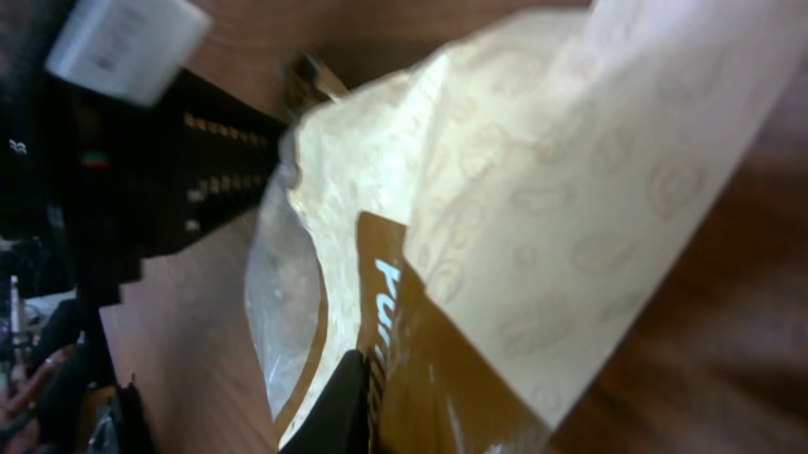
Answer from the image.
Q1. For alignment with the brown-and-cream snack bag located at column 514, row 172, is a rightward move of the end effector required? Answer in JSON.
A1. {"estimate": true}

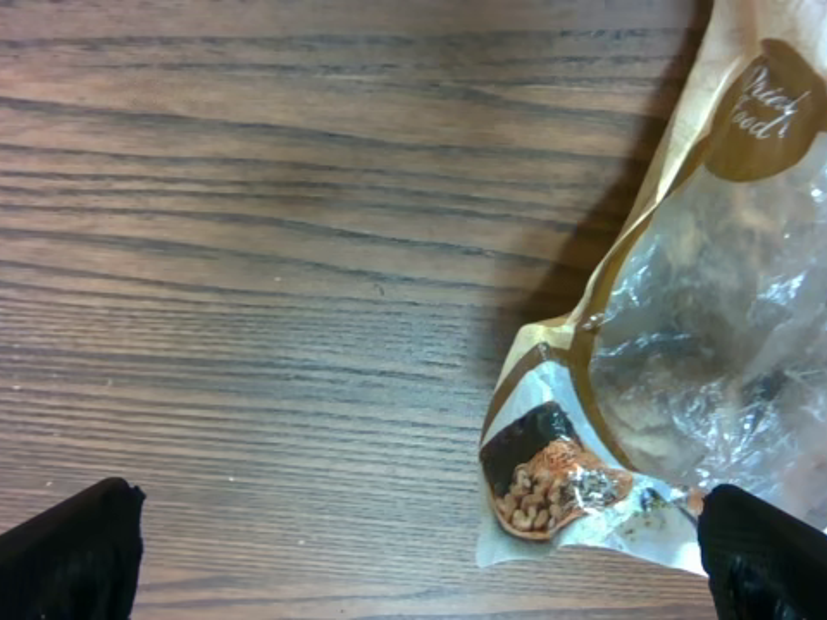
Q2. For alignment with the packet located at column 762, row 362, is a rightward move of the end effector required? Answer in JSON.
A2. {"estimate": true}

